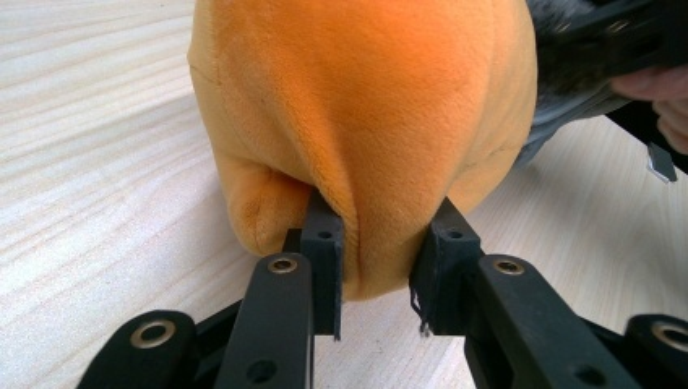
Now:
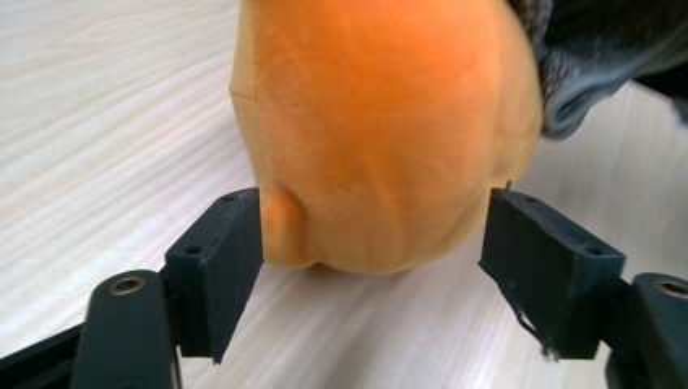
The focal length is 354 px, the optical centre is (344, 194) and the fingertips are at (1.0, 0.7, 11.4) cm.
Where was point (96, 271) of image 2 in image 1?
[2, 224]
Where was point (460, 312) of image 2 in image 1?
[411, 326]
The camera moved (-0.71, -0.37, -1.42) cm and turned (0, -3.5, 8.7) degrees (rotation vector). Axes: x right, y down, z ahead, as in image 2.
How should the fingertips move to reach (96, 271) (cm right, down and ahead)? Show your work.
In image 1: (2, 224)
Lens distortion: small
Without the rotation = (2, 224) rotated by (0, 3.5, -8.7) degrees = (49, 269)
Parallax in x = 49 - 96 = -47 px
Pixels from centre = 49 - 344 = -295 px
Depth = (focal length * move right - pixels from centre * move ahead) / parallax = (354 * (-0.71) - (-295) * (-1.42)) / (-47) = (-251.34 - 418.9) / (-47) = -670.24 / (-47) = 14.3 cm
Right of the camera = (x - centre x) * depth / focal length = (96 - 344) * 14.3 / 354 = -10.0 cm
Down from the camera = (y - centre y) * depth / focal length = (271 - 194) * 14.3 / 354 = 3.1 cm
From the fingertips = (right, down, depth) - fingertips = (-10.0, 3.1, 14.3) - (1.0, 0.7, 11.4) = (-11.0, 2.4, 2.9) cm
Between the fingers? no
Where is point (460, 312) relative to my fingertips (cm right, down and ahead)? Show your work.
In image 1: (411, 326)
Lens distortion: small
Without the rotation = (411, 326) rotated by (0, 3.5, -8.7) degrees = (453, 315)
Parallax in x = 453 - 460 = -7 px, too small to triangulate
Estimated depth ≈ 15.7 cm
Right of the camera = (x - centre x) * depth / focal length = (460 - 344) * 15.7 / 354 = 5.1 cm
Down from the camera = (y - centre y) * depth / focal length = (312 - 194) * 15.7 / 354 = 5.2 cm
From the fingertips = (right, down, depth) - fingertips = (5.1, 5.2, 15.7) - (1.0, 0.7, 11.4) = (4.1, 4.5, 4.3) cm
Between the fingers? no
